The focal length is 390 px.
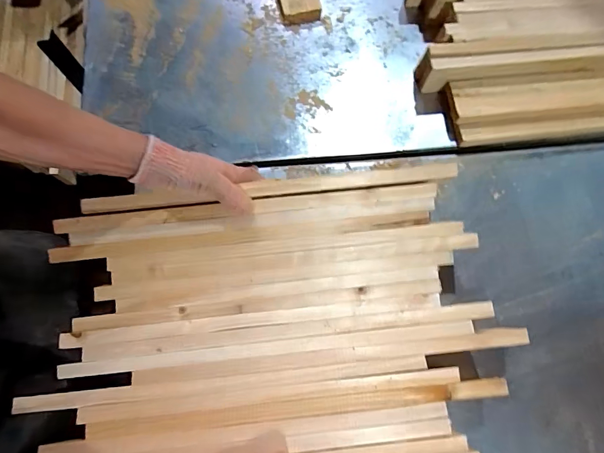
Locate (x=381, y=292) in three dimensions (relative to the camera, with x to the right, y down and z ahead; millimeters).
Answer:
(105, 87, 510)

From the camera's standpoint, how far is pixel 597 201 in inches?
24.30

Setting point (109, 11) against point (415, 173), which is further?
point (109, 11)

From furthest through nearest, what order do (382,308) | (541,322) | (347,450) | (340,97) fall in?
(340,97)
(541,322)
(382,308)
(347,450)

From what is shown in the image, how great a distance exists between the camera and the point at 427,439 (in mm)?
457

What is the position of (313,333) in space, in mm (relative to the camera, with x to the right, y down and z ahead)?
(15, 137, 496)

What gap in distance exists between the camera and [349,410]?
466mm

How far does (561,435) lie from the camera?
20.76 inches

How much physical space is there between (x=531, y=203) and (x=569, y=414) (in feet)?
1.003

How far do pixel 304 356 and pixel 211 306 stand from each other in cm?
13.5

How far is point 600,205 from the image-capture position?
2.020ft

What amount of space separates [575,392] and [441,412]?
0.228 metres

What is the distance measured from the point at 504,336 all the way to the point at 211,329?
1.254 feet

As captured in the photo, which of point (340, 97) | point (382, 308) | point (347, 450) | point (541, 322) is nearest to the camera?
point (347, 450)

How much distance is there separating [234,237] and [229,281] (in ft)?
0.192

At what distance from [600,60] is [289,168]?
528 mm

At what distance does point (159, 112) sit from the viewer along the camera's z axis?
640 millimetres

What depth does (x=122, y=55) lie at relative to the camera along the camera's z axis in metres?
0.670

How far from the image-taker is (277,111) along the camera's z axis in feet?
2.111

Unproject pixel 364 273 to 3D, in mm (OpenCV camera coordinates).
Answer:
(82, 62, 513)

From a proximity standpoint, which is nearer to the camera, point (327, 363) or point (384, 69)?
point (327, 363)

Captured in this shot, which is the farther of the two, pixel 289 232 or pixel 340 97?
pixel 340 97

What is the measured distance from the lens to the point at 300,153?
2.034 ft
